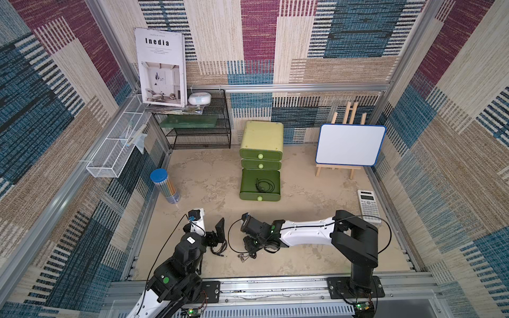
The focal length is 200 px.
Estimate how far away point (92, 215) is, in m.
0.697
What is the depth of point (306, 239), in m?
0.553
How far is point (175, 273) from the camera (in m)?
0.555
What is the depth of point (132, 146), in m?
0.768
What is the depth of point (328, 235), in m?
0.491
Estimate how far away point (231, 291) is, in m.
0.766
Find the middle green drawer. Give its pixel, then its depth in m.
(251, 163), 0.983 m
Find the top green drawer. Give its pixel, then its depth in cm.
(251, 154), 92.3 cm
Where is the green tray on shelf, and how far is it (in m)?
(187, 122), 0.951 m
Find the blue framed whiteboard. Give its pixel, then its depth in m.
(341, 144), 0.986 m
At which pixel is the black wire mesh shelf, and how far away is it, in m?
(203, 126), 0.955 m
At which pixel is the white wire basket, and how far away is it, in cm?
(109, 162), 70.7 cm
